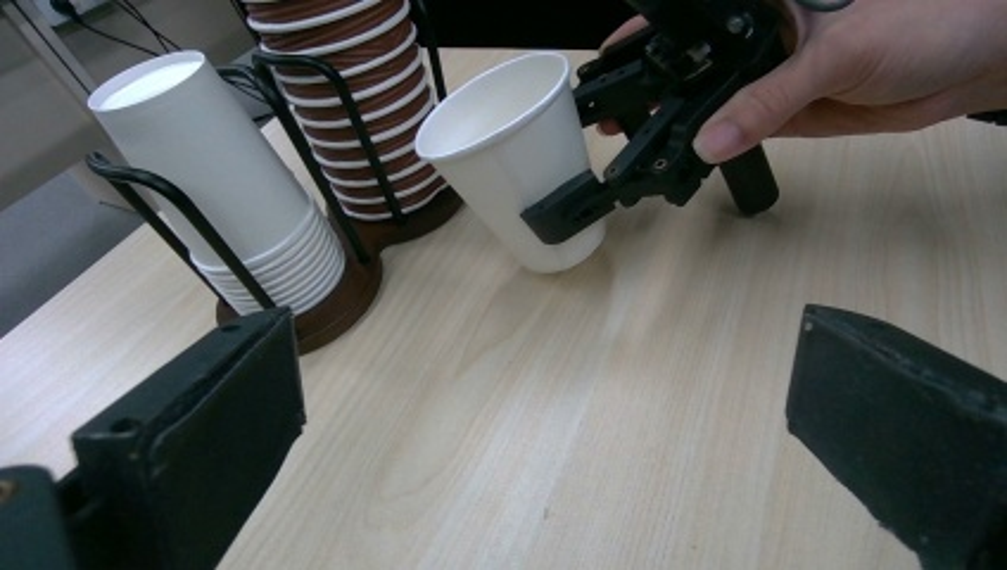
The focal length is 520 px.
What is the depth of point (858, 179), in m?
0.312
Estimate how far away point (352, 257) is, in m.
0.330
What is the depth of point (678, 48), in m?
0.219
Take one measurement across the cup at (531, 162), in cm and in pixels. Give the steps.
Actual span ≈ 6.8 cm
Endpoints: (475, 214), (578, 120)
Apparent span = √((578 − 475)² + (214 − 120)²) = 139 px
